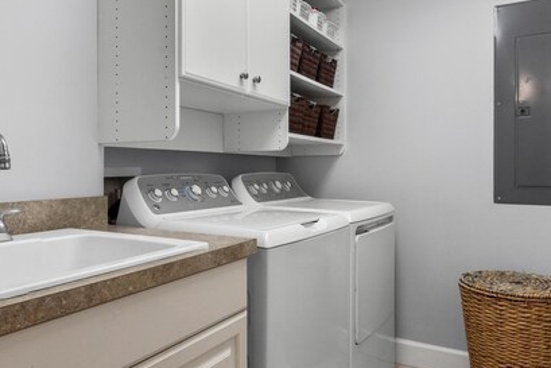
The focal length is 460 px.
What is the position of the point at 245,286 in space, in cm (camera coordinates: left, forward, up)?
(9, 135, -30)

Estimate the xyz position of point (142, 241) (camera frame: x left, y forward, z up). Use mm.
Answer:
(383, 1307, -165)

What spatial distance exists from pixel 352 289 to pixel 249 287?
26.7 inches

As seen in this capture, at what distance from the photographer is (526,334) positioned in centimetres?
197

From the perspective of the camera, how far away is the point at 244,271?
1.34m

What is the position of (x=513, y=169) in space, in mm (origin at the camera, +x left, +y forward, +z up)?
(-1213, 2423, 79)

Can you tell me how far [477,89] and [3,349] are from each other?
2.45m

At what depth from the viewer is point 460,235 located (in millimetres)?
2565

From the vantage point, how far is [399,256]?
2.72m

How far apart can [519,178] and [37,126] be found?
2.24 metres

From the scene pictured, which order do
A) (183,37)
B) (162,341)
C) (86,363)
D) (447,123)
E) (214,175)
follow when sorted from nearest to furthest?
(86,363) → (162,341) → (183,37) → (214,175) → (447,123)

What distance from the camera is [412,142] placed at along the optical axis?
2.66m

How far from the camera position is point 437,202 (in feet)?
8.59

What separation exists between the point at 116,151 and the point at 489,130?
188 cm

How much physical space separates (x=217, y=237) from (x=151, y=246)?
0.20 meters

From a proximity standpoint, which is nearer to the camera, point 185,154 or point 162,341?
point 162,341

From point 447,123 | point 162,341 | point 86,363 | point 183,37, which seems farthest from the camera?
point 447,123

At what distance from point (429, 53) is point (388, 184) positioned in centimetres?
77

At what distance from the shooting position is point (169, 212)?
1757mm

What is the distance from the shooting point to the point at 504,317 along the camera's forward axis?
200cm

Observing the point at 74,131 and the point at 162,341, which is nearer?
the point at 162,341

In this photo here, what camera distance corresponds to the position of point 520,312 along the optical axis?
1968 mm

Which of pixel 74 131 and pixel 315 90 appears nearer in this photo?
pixel 74 131
